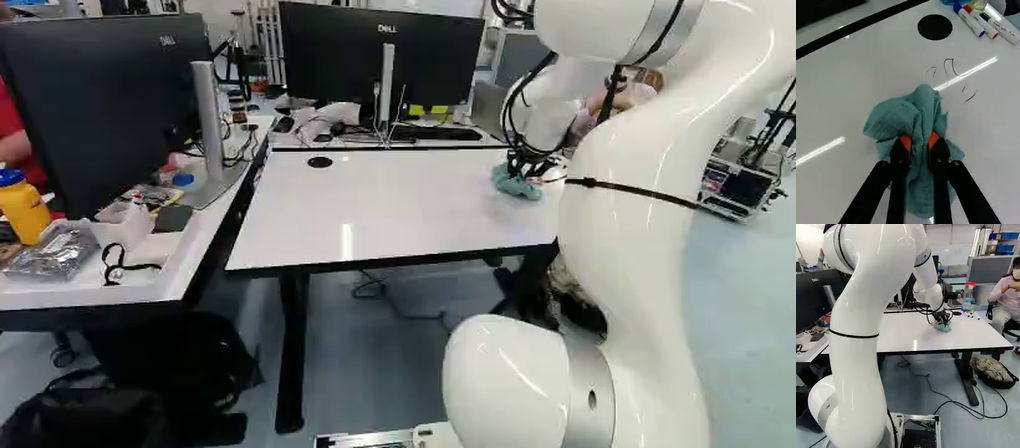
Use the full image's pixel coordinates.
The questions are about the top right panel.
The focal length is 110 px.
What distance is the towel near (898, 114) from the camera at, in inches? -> Roughly 5.0 in.
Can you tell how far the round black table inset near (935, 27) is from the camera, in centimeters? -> That's 29.2 cm.
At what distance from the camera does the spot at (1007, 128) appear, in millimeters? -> Somewhere near 199 mm.
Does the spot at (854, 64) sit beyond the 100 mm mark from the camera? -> yes
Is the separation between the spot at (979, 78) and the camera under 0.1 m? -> no
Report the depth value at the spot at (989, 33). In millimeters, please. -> Roughly 259 mm from the viewpoint.
